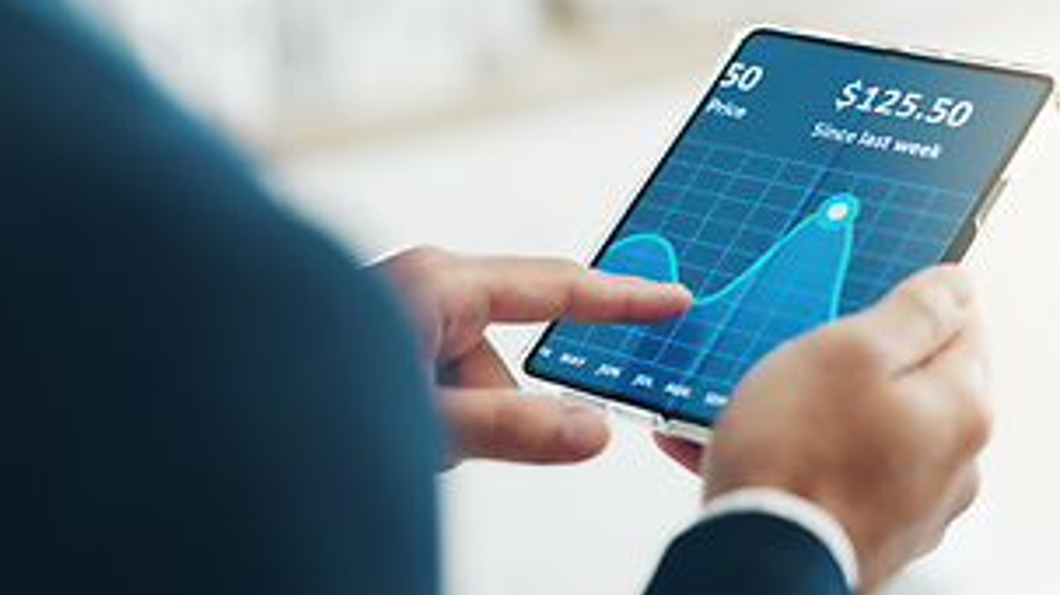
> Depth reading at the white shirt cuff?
1305 mm
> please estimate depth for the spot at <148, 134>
1039 mm
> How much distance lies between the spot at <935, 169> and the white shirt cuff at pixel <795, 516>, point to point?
313 mm
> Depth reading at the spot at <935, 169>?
1569 mm
